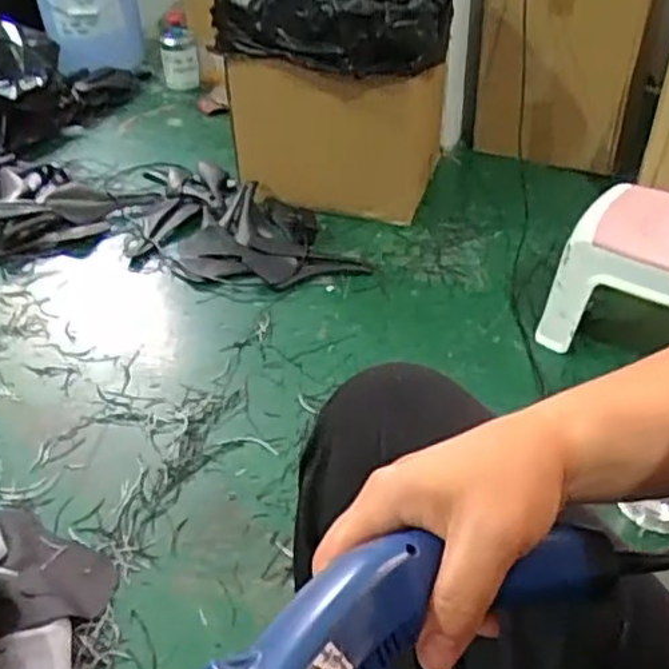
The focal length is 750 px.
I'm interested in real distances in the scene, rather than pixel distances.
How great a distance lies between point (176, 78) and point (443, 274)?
0.937 metres

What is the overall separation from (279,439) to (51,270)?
59.8 cm

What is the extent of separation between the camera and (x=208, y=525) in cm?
93.0

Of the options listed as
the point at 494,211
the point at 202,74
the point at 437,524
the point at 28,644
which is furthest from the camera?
the point at 202,74

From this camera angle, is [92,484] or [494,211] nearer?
[92,484]

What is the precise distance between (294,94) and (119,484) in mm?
704

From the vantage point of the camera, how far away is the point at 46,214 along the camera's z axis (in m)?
1.389

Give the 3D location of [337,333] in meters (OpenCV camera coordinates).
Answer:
(0.004, -0.003, 1.197)

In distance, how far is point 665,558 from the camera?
1.300 feet

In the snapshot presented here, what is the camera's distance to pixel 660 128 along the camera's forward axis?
4.326 feet

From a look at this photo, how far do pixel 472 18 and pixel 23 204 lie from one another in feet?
3.125

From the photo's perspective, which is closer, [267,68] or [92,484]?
[92,484]

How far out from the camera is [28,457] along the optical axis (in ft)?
3.348

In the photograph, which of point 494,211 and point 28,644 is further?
point 494,211

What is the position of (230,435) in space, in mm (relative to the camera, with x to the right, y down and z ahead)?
(-146, 141, 1047)

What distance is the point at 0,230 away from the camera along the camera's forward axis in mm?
1345

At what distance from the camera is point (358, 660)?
0.267 m

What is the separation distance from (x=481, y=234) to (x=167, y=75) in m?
0.934

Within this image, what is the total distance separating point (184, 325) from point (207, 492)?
0.351 metres

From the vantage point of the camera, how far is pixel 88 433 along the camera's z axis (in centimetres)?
104.8

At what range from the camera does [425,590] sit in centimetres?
29.6

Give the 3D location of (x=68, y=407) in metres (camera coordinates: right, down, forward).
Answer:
(-0.385, 0.106, 1.082)

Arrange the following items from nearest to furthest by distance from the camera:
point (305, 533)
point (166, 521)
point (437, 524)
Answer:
point (437, 524)
point (305, 533)
point (166, 521)
